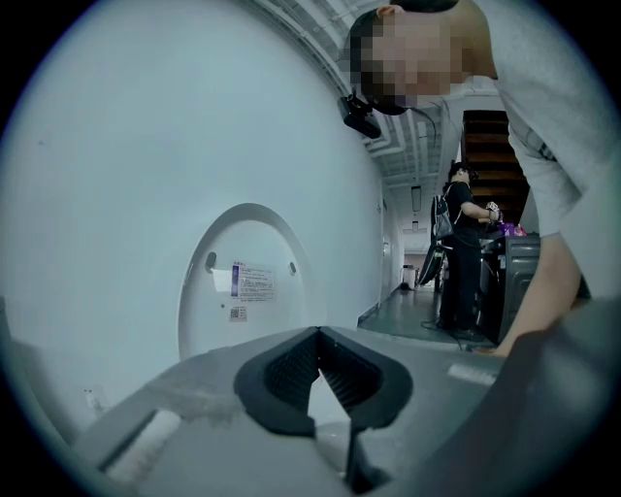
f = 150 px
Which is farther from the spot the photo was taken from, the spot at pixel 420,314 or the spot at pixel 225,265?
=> spot at pixel 420,314
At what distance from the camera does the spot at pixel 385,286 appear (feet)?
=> 7.9
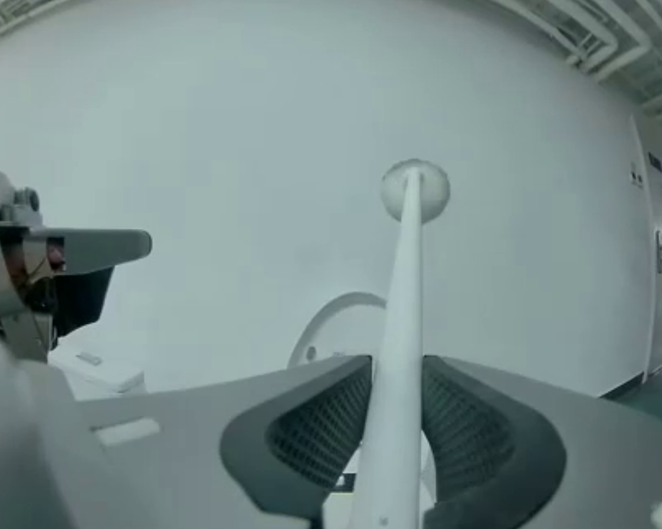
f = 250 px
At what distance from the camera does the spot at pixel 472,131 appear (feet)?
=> 2.6
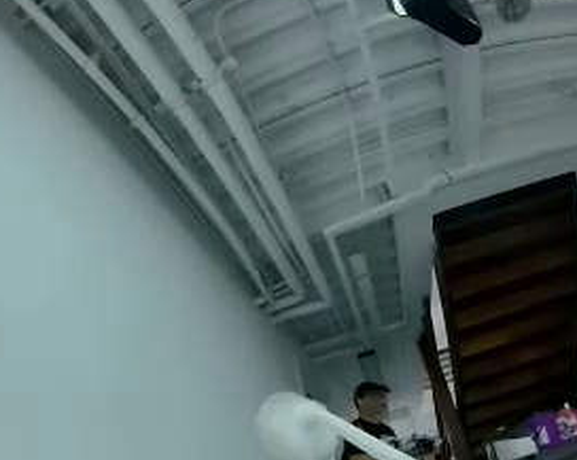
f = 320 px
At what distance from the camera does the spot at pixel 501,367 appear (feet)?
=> 8.1
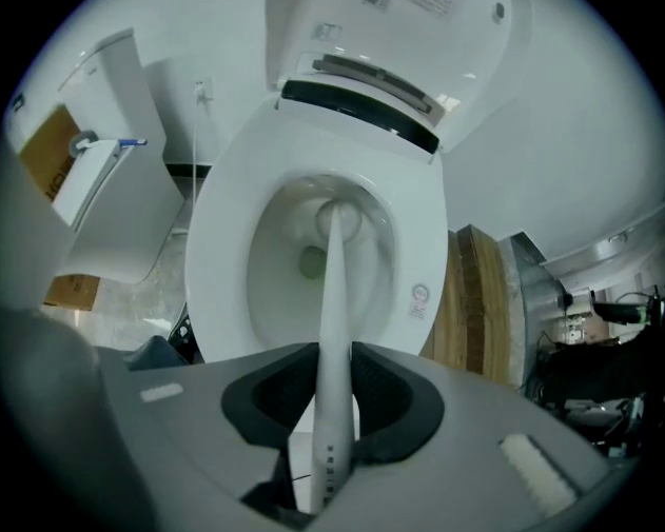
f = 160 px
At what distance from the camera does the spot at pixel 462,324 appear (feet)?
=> 2.0
